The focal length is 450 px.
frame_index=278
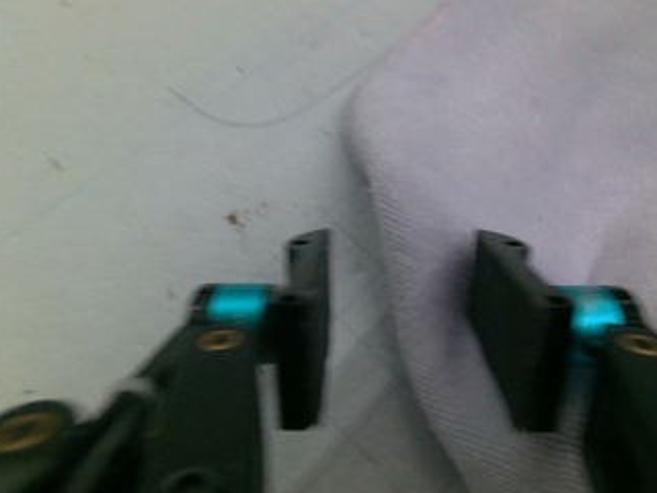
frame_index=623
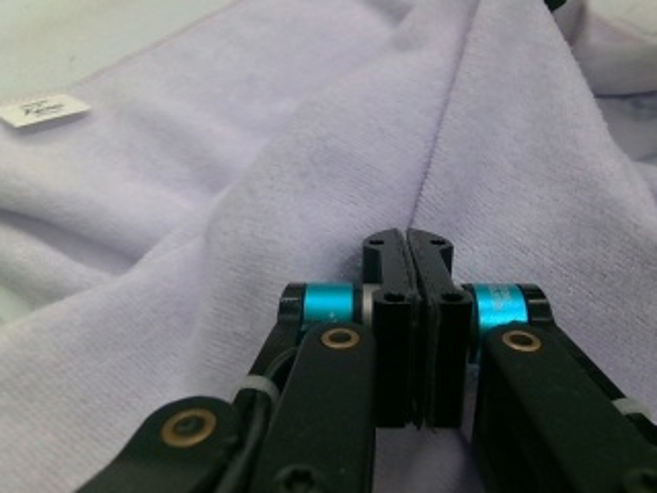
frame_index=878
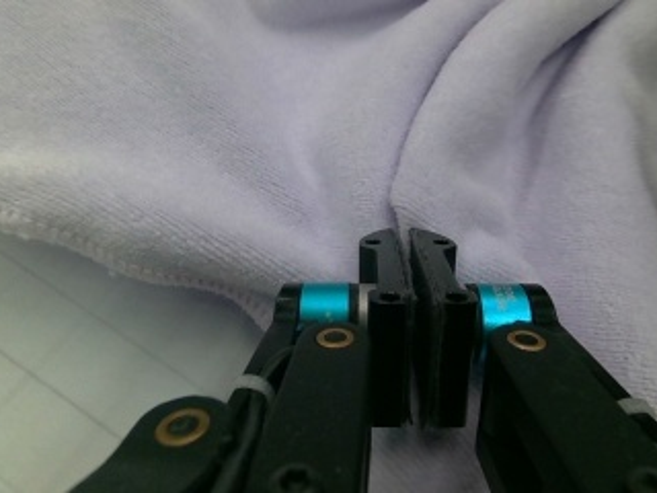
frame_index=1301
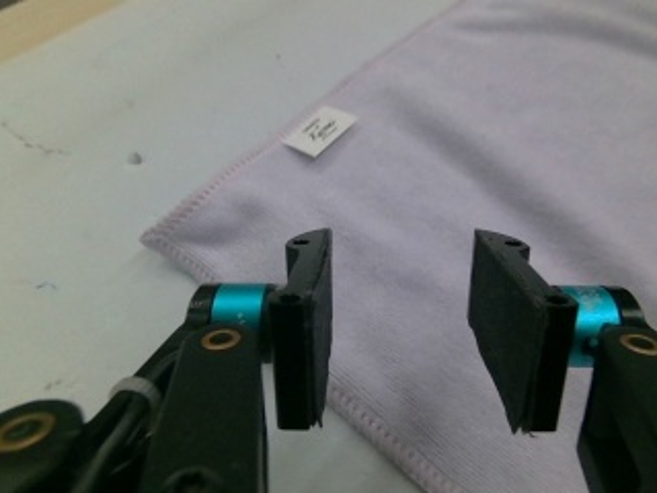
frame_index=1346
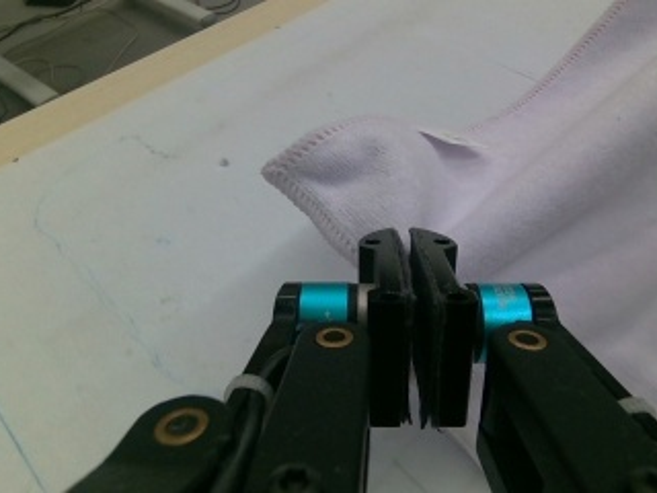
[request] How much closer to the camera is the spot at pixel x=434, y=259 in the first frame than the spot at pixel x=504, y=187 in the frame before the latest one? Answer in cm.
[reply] 8 cm.
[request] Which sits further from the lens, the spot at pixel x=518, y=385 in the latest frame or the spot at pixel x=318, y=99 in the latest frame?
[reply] The spot at pixel x=318, y=99 in the latest frame.
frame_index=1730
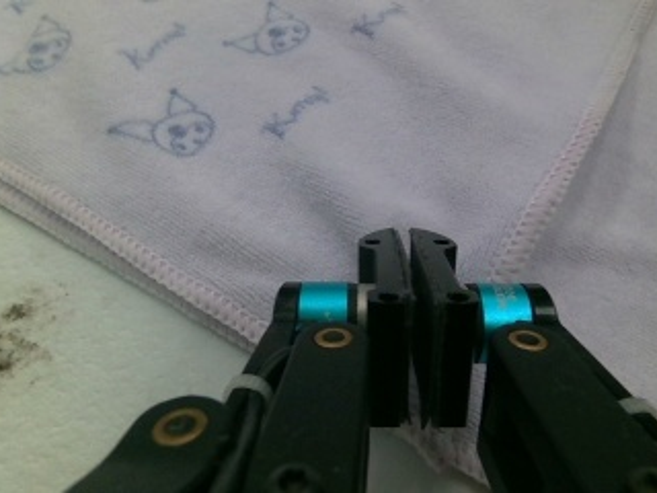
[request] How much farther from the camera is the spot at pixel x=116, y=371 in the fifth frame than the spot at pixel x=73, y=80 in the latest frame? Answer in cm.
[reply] 3 cm.
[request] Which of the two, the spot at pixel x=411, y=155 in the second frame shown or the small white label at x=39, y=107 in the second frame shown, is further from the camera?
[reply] The small white label at x=39, y=107 in the second frame shown.
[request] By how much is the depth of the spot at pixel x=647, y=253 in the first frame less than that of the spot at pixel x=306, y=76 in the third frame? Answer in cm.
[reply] 7 cm.
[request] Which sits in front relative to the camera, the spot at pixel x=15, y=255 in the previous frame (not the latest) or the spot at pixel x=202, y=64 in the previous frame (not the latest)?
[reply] The spot at pixel x=15, y=255 in the previous frame (not the latest).
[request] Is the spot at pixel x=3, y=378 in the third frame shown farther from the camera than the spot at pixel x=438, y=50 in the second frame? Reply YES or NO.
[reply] NO.
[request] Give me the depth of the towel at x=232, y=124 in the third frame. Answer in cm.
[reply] 13 cm.
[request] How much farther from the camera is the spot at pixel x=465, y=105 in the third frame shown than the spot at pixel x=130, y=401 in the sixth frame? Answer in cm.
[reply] 3 cm.
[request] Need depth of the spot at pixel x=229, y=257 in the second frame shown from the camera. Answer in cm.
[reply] 11 cm.
